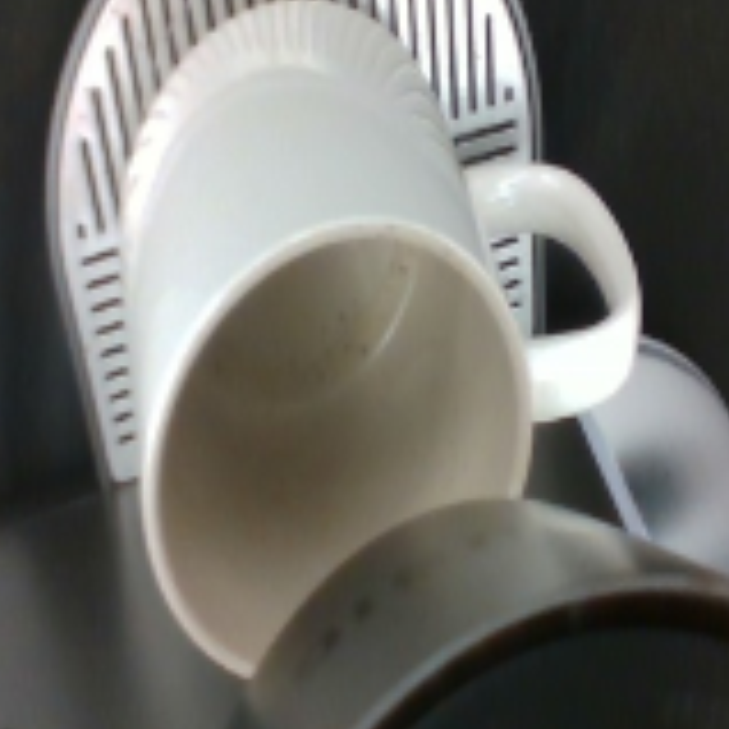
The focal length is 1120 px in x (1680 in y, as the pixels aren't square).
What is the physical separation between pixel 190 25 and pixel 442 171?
80 mm

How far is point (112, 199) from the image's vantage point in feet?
1.07

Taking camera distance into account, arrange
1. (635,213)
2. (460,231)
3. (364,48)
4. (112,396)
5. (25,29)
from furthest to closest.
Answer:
(635,213) > (112,396) > (25,29) > (364,48) > (460,231)

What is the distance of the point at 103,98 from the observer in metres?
0.32

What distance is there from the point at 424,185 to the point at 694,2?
14.7cm

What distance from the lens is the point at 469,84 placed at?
33.9 cm

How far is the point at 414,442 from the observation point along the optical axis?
332 millimetres

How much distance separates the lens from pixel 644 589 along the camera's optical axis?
11.7cm

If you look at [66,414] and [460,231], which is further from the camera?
[66,414]

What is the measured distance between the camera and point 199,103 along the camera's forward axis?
0.981ft

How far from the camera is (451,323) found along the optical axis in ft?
1.04

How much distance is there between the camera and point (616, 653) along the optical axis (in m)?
0.12

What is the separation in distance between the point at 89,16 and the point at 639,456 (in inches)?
7.53

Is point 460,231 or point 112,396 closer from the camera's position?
point 460,231

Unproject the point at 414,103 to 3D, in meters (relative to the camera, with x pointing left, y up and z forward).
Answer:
(-0.014, 0.047, 0.304)

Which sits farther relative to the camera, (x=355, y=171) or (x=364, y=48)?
(x=364, y=48)

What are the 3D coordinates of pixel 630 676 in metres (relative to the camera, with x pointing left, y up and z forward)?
(-0.027, -0.021, 0.116)

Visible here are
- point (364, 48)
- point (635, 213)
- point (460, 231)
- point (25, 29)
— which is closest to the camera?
point (460, 231)

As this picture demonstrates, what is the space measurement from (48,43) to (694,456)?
22.1 cm

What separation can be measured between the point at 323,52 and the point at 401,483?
3.42 inches

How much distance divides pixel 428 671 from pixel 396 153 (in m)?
0.17

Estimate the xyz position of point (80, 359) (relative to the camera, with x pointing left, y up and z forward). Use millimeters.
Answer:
(88, 1, 348)

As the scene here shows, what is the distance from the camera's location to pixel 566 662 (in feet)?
0.38
